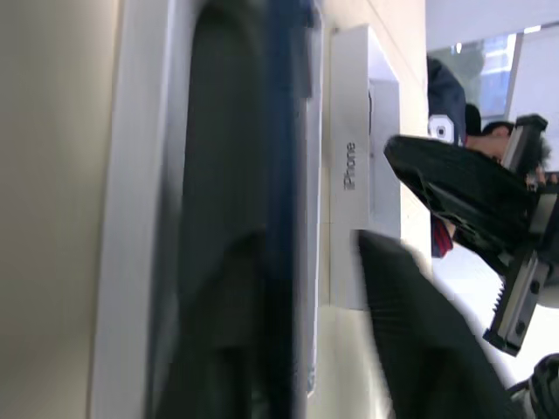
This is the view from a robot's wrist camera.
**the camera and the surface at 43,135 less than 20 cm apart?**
Yes.

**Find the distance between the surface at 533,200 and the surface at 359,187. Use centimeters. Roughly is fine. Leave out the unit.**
9

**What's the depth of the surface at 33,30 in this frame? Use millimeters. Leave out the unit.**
77

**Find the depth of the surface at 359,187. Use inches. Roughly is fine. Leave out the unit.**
9

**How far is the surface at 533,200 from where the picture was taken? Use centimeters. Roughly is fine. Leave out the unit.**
15

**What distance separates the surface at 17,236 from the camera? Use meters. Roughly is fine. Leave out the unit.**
0.07

